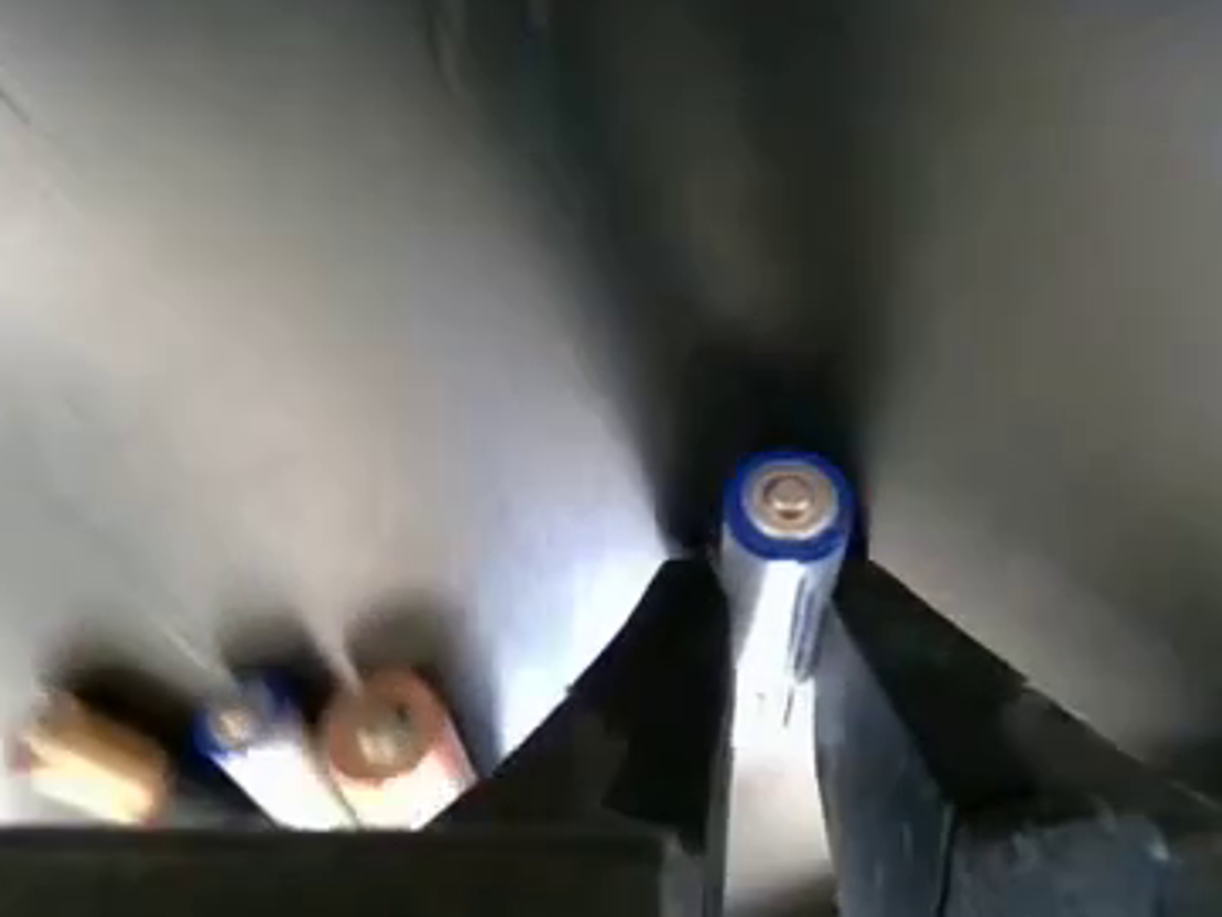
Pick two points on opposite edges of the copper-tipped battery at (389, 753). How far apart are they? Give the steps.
Actual span ≈ 1.3 cm
Edge pixels: (338, 779), (450, 723)
Apparent span = √((450 − 338)² + (779 − 723)²) = 125 px
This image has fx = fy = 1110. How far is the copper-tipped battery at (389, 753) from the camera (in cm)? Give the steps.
Depth = focal length × actual span ÷ apparent span = 1110 × 1.3 ÷ 125 = 11.5 cm
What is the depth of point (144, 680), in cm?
11.5
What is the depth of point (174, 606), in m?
0.10
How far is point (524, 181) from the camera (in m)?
0.07
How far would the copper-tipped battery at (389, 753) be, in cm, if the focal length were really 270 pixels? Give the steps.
Depth = focal length × actual span ÷ apparent span = 270 × 1.3 ÷ 125 = 2.8 cm
